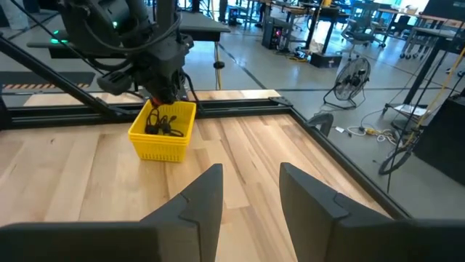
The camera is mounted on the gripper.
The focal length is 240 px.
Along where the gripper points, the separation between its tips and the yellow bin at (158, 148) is 13 in.
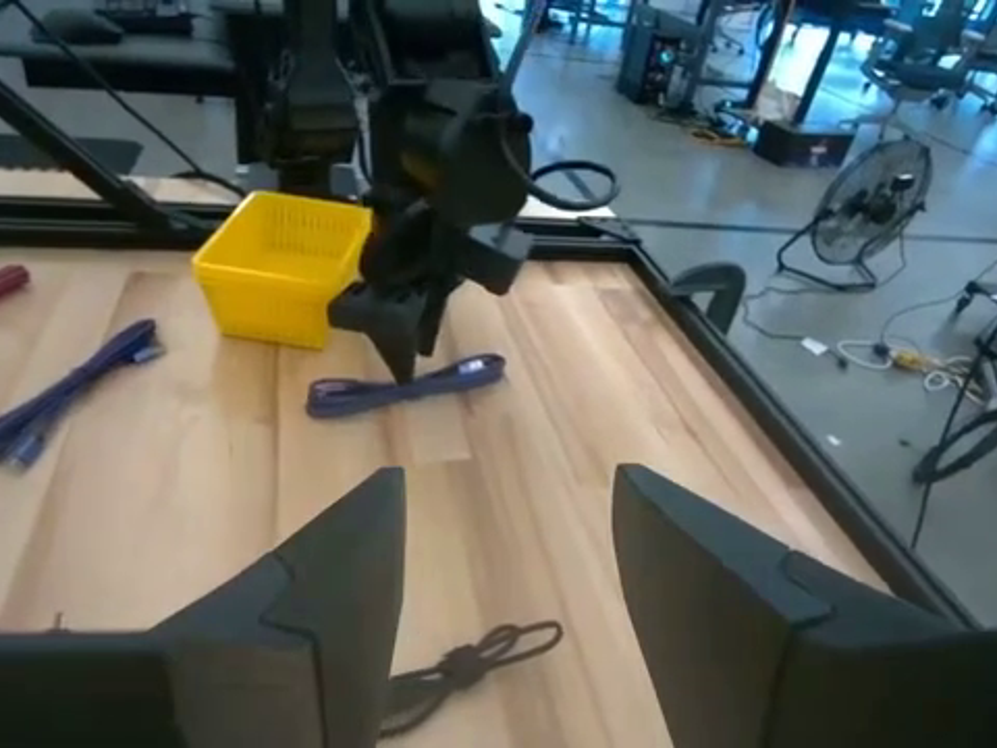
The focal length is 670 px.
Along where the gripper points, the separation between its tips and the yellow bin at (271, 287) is 16 in.
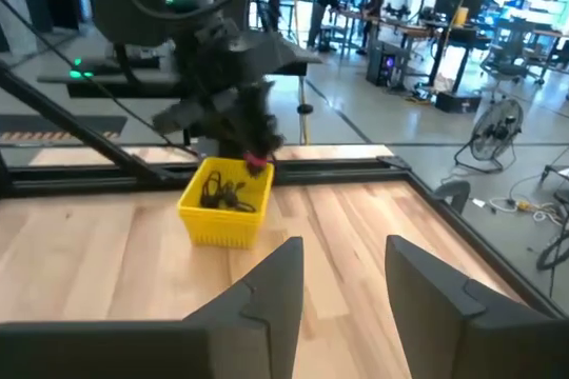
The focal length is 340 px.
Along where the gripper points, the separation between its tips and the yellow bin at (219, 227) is 13 in.
